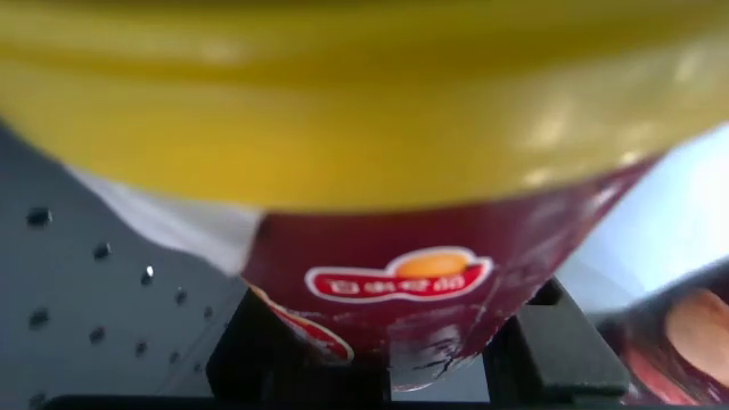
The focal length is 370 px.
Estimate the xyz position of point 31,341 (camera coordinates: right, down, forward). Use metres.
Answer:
(-0.098, 0.039, 0.108)

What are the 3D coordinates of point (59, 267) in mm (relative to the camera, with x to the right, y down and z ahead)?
(-88, 17, 106)

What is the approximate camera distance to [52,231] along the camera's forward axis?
10.1 centimetres

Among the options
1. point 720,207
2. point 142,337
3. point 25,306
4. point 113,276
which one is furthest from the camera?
point 720,207

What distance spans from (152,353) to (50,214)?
0.083m

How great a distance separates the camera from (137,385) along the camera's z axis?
155mm

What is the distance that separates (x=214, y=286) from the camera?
175 mm

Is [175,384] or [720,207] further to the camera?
[720,207]

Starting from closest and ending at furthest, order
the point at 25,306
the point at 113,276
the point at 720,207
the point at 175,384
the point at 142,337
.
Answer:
1. the point at 25,306
2. the point at 113,276
3. the point at 142,337
4. the point at 175,384
5. the point at 720,207

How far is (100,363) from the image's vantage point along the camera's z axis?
13.4cm

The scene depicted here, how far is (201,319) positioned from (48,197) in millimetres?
97

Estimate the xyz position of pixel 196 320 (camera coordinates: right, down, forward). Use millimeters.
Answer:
(-78, 52, 173)

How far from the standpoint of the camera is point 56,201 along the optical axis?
0.322 ft

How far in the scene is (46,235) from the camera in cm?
10.0

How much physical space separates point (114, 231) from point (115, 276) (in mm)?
17

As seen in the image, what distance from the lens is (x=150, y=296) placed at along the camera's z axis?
0.465ft

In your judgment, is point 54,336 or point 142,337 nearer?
point 54,336

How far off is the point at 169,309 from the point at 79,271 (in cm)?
4.8

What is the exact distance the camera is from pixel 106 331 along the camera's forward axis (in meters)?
0.131

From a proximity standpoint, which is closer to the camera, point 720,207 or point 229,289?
point 229,289

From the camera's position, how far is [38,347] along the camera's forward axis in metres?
0.111

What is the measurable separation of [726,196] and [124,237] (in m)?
0.392
